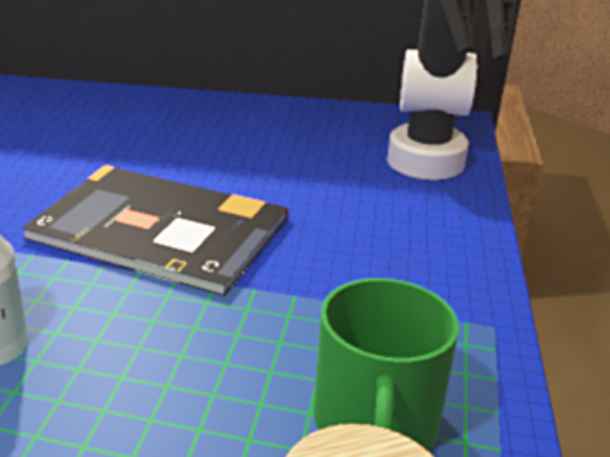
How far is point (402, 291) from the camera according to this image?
1.736ft

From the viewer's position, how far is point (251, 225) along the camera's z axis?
718mm

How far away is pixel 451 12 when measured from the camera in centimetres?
50.6

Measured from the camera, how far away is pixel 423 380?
47.2cm

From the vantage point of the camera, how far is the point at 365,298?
53.3 cm

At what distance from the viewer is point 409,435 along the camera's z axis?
1.618 feet

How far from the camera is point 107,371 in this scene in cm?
55.5
